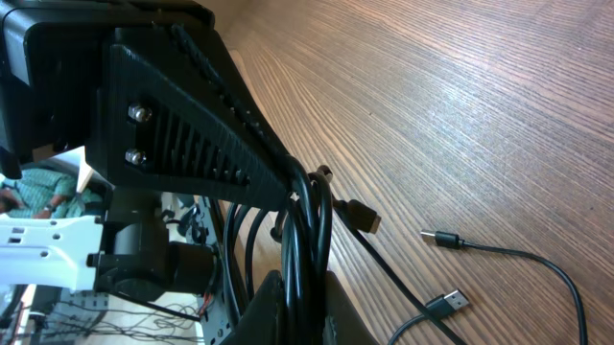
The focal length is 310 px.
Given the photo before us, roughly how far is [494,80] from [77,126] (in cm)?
30.0

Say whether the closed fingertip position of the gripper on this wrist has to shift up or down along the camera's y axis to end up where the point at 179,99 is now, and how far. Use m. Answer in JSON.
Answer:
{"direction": "up", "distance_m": 0.059}

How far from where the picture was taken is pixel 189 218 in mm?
498

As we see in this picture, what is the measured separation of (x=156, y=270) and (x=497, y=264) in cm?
31.8

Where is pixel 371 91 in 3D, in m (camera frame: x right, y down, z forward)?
(0.079, -0.093, 0.361)

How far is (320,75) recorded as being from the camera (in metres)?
0.438

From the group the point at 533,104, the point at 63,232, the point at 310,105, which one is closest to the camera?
the point at 533,104

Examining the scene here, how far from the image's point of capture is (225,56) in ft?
0.423

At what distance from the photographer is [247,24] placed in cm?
68.7

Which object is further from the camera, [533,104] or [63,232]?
[63,232]

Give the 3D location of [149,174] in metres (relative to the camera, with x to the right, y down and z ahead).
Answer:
(-0.062, 0.001, 0.124)

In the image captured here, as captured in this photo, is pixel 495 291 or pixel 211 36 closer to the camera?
pixel 211 36

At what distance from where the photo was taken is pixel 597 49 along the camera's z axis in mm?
224

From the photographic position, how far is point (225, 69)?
0.402ft

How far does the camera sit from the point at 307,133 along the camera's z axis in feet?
1.368

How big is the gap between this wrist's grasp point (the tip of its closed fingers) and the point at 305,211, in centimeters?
2.3

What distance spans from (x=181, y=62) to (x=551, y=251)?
0.804 feet

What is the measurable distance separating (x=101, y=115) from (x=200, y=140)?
0.037 m

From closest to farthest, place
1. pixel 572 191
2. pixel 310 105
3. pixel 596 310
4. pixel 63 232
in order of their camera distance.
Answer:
pixel 596 310 < pixel 572 191 < pixel 63 232 < pixel 310 105

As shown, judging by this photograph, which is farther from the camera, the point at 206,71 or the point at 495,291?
the point at 495,291

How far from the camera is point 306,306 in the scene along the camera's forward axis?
0.081 m

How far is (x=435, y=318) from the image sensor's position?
0.235 m

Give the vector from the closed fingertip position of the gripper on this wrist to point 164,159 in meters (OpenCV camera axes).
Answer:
(-0.055, -0.040, 0.028)

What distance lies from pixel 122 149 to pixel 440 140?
0.838 feet

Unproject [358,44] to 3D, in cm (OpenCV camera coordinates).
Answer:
(7.1, -16.6, 40.5)

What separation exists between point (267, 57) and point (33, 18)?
0.510 meters

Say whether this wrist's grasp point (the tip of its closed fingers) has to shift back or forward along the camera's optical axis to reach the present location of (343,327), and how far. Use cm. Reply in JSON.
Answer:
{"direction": "back", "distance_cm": 3.4}
